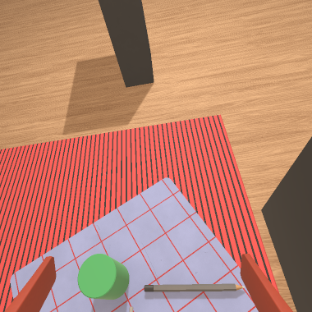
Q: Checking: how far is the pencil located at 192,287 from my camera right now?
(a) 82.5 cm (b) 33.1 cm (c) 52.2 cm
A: b
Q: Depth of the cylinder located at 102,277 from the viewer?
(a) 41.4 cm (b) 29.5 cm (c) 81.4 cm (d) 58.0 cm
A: b
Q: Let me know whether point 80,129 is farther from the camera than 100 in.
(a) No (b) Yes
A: a
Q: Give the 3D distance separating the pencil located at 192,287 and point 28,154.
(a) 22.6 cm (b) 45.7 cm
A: b
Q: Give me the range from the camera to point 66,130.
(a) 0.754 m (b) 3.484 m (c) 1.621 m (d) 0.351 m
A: c
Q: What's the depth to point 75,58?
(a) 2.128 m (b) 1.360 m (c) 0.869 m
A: a
